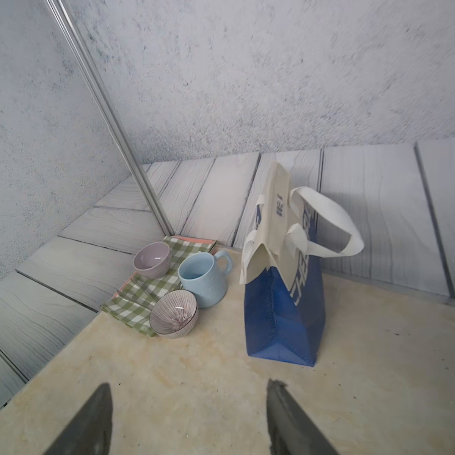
In the image, the sideways direction away from the white handle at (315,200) for the gripper is left.
The way the bag at (283,300) must go, vertically in the frame, to land at the white handle is up.
As seen in the photo, from the bag at (283,300) the gripper is off to the left.
